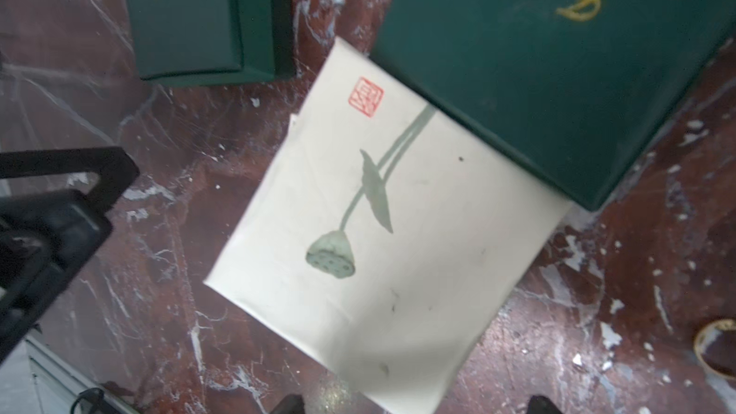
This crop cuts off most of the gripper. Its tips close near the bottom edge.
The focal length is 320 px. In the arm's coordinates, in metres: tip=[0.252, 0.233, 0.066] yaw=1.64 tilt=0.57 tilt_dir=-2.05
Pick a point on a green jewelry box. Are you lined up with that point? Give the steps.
Green jewelry box: pixel (210, 16)
Where the gripper would land: (426, 393)
Error right in the picture ≈ -0.109 m
Error up in the picture ≈ 0.127 m
Picture right, in the arm's axes = (cos(yaw), sin(yaw)) = (cos(1.64), sin(1.64)) = (-0.069, 0.998)
Picture up, in the arm's axes = (-sin(yaw), cos(yaw)) = (-0.998, -0.069)
Move = error right * picture right + error up * picture up = -0.109 * (-0.069, 0.998) + 0.127 * (-0.998, -0.069) = (-0.119, -0.118) m
Goal = tip + move = (0.252, 0.233) + (-0.119, -0.118) = (0.133, 0.115) m
Distance to move = sqrt((-0.119)^2 + (-0.118)^2) = 0.168 m
Lined up (within 0.02 m)? 0.168 >= 0.02, so no
